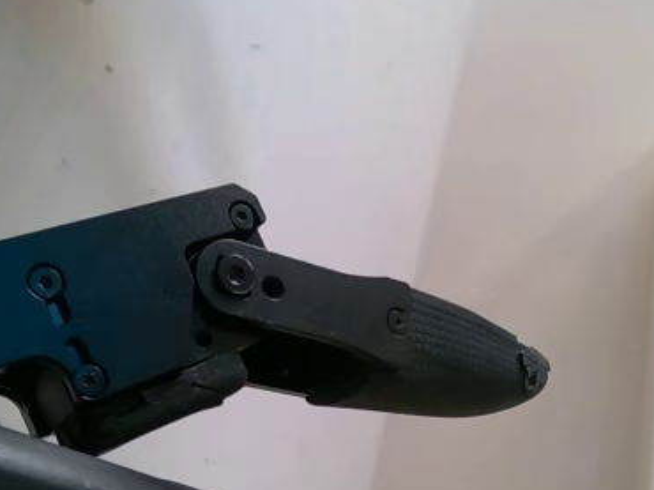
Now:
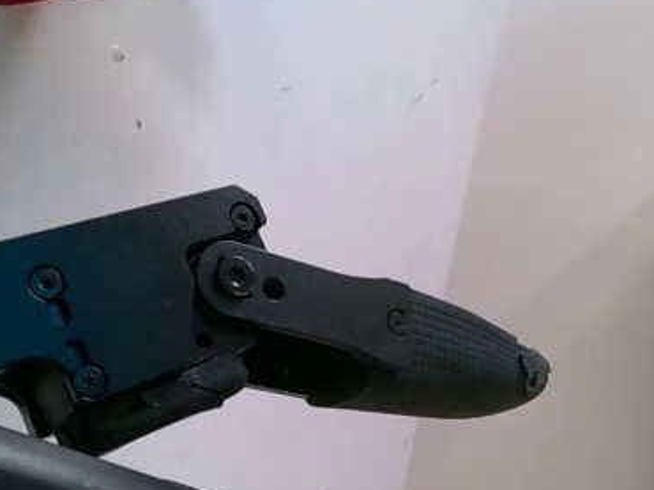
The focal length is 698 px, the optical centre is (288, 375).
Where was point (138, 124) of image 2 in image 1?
[108, 70]
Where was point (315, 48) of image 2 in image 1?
[287, 9]
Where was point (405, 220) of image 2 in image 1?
[378, 189]
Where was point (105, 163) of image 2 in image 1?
[76, 106]
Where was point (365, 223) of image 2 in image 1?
[337, 190]
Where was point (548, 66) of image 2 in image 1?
[520, 44]
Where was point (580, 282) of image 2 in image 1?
[551, 257]
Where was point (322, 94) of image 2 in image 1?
[294, 56]
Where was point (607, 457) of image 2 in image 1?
[576, 428]
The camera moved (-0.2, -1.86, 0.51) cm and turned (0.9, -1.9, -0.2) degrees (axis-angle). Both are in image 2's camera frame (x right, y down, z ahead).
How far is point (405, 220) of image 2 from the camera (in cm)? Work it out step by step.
In image 1: (378, 189)
Lens distortion: small
Corrected for the turn = (378, 189) rotated by (-0.9, 1.9, 0.2) degrees = (402, 200)
Parallax in y = 200 - 220 = -20 px
Pixels from centre = 200 - 375 = -175 px
Depth = (focal length × move down - pixels from centre × move ahead) / parallax = (698 × (-1.86) - (-175) × 0.51) / (-20) = (-1298.28 - (-89.25)) / (-20) = -1209.03 / (-20) = 60.5 cm
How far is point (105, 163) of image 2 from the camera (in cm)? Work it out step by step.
In image 1: (76, 106)
Lens distortion: small
Corrected for the turn = (76, 106) rotated by (-0.9, 1.9, 0.2) degrees = (103, 120)
Parallax in y = 120 - 163 = -43 px
Pixels from centre = 120 - 375 = -255 px
Depth = (focal length × move down - pixels from centre × move ahead) / parallax = (698 × (-1.86) - (-255) × 0.51) / (-43) = (-1298.28 - (-130.05)) / (-43) = -1168.23 / (-43) = 27.2 cm
